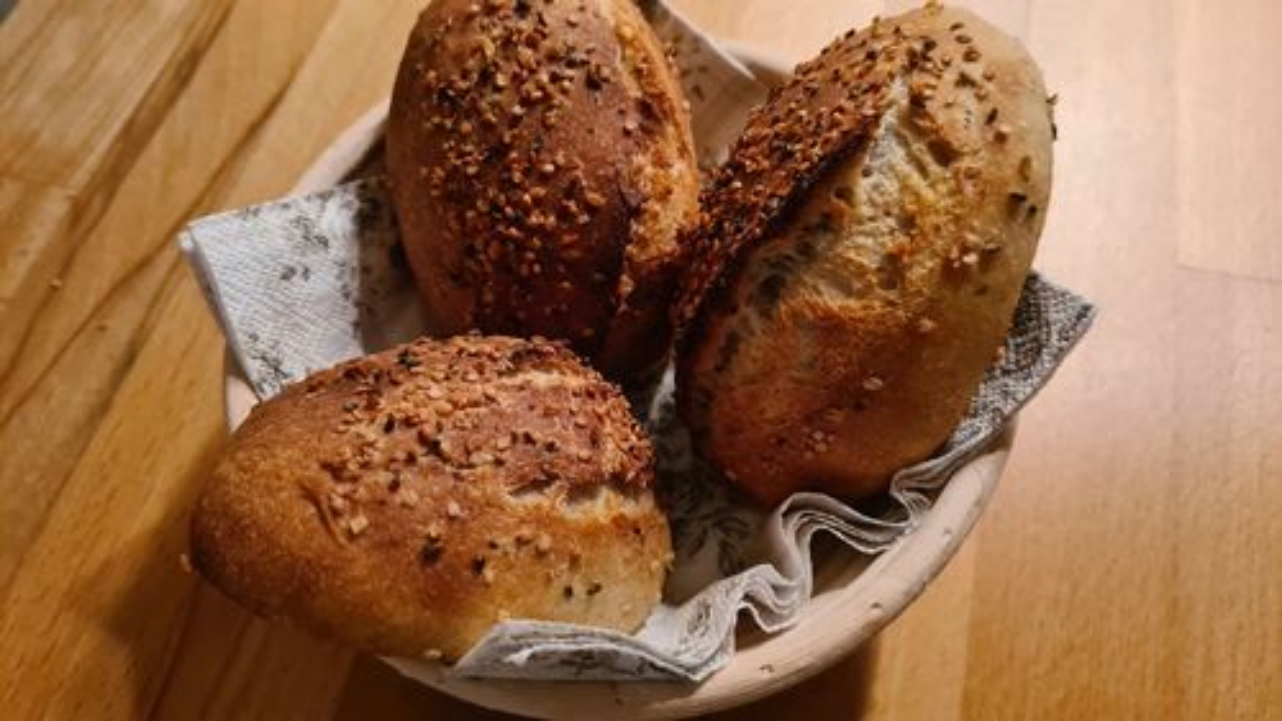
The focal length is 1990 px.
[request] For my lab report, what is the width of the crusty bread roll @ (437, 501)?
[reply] Maybe 7.6 cm.
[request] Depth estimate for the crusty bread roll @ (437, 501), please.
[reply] Approximately 47.8 cm.
